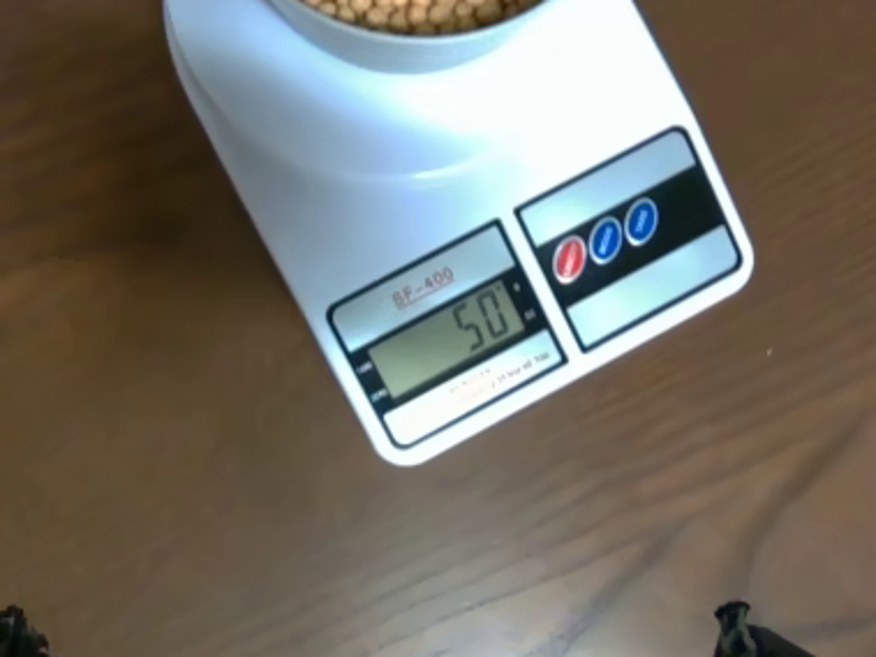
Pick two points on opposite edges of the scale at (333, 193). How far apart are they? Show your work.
True span ≈ 15.1 cm
Edge pixels: (265, 239), (650, 33)
Apparent span = √((650 − 265)² + (239 − 33)²) = 437 px
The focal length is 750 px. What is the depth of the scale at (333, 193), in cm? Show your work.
Depth = focal length × true span / apparent span = 750 × 15.1 / 437 = 25.9 cm
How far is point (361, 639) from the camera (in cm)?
27.0
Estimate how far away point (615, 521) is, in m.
0.275
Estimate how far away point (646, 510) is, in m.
0.276
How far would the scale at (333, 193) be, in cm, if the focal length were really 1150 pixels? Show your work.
Depth = focal length × true span / apparent span = 1150 × 15.1 / 437 = 39.7 cm
